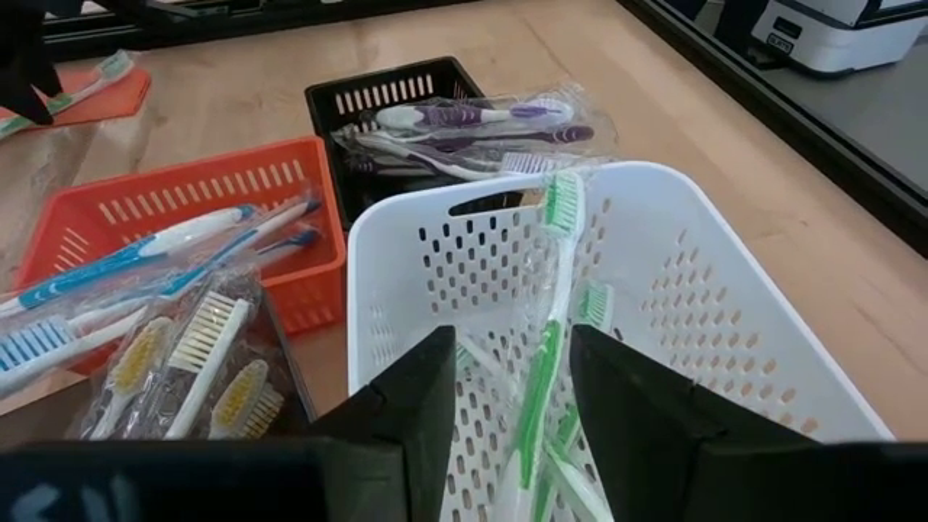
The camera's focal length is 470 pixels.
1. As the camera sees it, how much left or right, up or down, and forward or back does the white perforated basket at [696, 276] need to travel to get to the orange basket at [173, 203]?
27.4 cm left / 4.2 cm up / 8.3 cm forward
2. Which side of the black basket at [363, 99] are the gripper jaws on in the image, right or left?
Right
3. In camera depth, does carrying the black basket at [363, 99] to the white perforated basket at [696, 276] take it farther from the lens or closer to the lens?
Closer
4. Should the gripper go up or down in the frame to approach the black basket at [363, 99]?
Up
